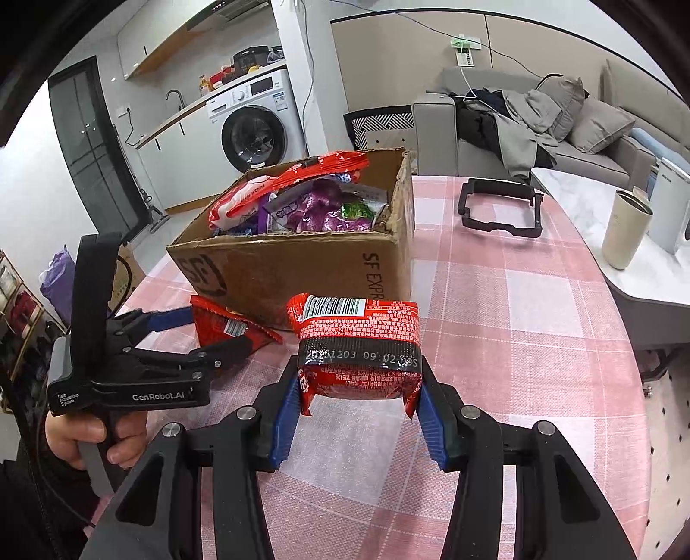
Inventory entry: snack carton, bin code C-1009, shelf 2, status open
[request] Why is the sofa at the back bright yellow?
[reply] The sofa is grey, not yellow.
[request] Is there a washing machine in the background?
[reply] Yes, under the counter.
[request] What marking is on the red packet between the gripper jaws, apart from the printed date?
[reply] A barcode and small white text
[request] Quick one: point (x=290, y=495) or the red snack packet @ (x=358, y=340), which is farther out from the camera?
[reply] point (x=290, y=495)
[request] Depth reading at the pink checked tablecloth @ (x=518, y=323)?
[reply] 211 mm
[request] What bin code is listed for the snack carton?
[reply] The snack carton's bin code is C-1009.
